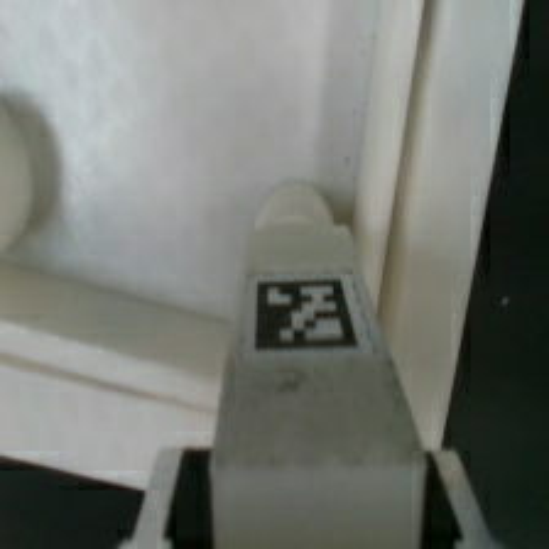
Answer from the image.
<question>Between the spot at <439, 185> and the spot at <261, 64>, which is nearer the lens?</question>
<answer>The spot at <439, 185></answer>
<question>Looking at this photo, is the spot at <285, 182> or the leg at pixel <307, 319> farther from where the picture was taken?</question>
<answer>The spot at <285, 182></answer>
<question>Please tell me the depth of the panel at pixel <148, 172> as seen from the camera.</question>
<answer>13.9 cm</answer>
